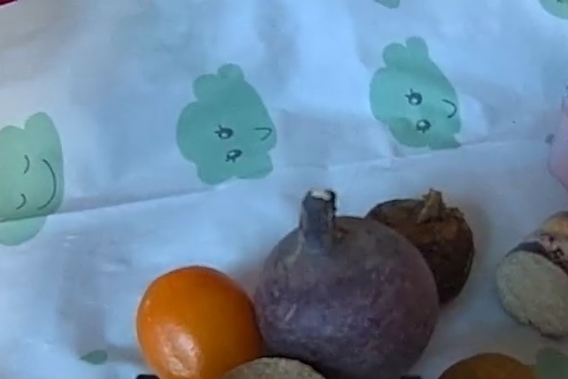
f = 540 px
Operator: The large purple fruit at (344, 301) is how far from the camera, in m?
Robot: Estimated at 0.129 m.
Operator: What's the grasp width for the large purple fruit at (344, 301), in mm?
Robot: About 48 mm.
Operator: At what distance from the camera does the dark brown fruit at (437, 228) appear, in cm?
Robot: That's 17.3 cm.
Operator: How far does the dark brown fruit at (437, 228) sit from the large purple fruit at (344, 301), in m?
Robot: My estimate is 0.060 m.
